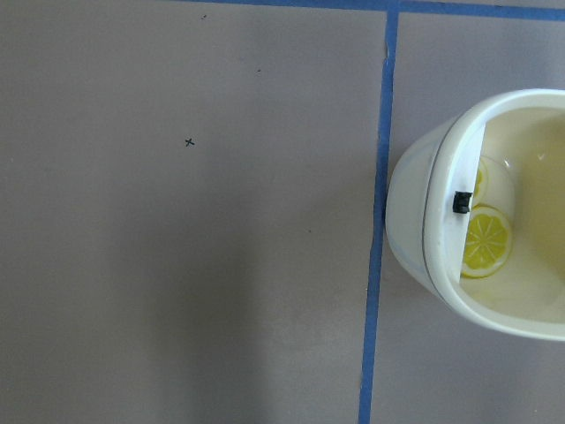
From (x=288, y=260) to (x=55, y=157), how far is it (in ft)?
0.72

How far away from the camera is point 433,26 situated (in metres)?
0.35

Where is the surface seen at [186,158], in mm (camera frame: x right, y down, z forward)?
(-84, -45, 353)

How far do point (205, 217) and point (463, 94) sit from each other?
24.7 centimetres

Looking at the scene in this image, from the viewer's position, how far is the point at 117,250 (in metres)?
0.36

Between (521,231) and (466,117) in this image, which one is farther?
(521,231)

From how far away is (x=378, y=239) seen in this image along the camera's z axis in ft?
1.16

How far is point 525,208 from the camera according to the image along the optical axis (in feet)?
1.12

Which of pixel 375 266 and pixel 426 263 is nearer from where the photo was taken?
pixel 426 263

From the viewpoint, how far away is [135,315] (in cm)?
35.9

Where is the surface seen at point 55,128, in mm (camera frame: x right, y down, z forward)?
(-197, -71, 352)

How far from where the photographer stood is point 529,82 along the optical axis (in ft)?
1.15

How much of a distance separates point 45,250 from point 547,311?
389 millimetres

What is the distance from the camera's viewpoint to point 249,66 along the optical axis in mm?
349

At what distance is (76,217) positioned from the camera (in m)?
0.35

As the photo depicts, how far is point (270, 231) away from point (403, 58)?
187 mm

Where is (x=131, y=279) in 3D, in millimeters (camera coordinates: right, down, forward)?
(-133, 60, 357)

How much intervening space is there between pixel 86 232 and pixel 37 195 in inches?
2.08

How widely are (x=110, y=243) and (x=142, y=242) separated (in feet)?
0.09

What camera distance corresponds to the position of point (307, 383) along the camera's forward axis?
36.0 centimetres

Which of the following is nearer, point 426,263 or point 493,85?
point 426,263
